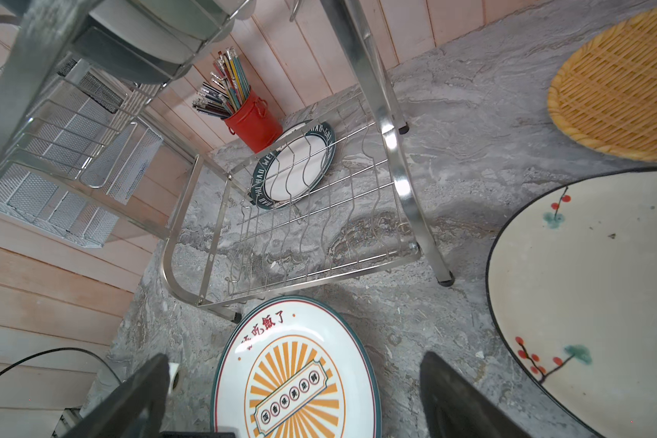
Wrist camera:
In image coordinates, is the dish rack at <350, 228> located right or left of the cream floral plate at <583, 264>?
Answer: Left.
If the robot picked up the dish rack at <350, 228> and carried it to the cream floral plate at <583, 264>, would that object end up farther from the camera or closer to it than where it started?
Answer: Closer.
